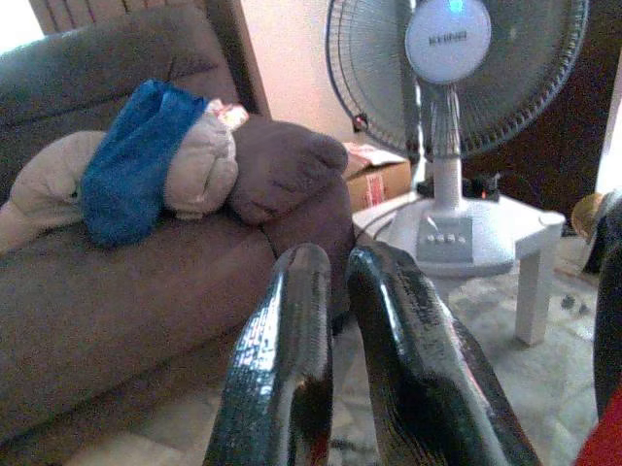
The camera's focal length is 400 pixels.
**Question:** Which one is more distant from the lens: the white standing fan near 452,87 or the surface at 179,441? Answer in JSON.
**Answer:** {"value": "surface at 179,441"}

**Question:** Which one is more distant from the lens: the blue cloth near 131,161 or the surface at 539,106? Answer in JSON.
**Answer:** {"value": "blue cloth near 131,161"}

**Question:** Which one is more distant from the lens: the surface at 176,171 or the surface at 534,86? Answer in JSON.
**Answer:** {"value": "surface at 176,171"}

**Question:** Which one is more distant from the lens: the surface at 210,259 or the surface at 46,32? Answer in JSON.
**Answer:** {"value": "surface at 46,32"}

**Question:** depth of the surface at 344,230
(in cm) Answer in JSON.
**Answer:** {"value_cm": 93}

